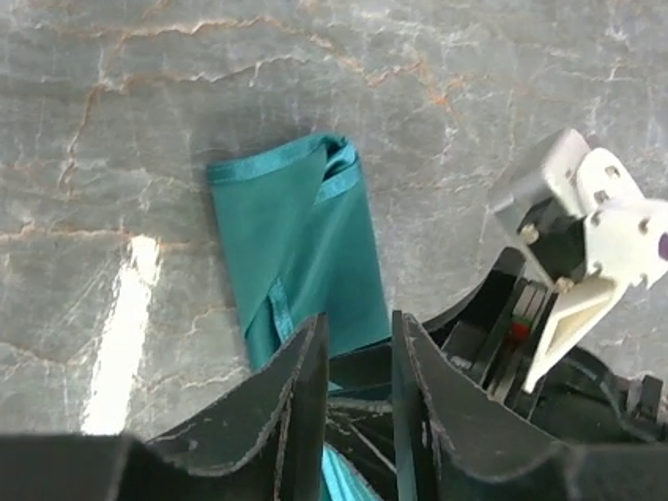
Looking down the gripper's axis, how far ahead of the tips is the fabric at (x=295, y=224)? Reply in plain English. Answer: For the fingertips to be even with the fabric, the arm must advance 11 cm.
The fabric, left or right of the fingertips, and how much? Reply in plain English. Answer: The off-center distance of the fabric from the gripper centerline is 3 cm to the left.
